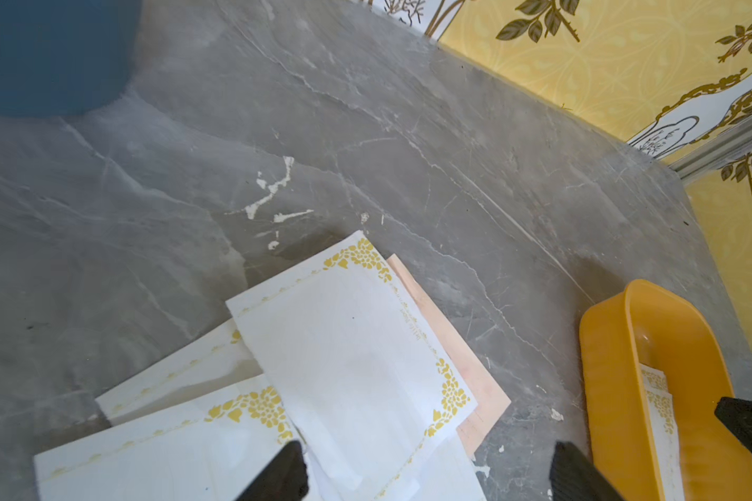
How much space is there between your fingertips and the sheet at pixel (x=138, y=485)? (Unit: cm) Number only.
15.6
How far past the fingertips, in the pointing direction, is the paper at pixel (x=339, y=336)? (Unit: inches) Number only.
4.6
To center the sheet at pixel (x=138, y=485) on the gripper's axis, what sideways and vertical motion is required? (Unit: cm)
left 13.2 and down 7.2
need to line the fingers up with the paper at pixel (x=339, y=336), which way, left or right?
left
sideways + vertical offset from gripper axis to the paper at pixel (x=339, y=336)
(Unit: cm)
left 5.4 and down 5.2
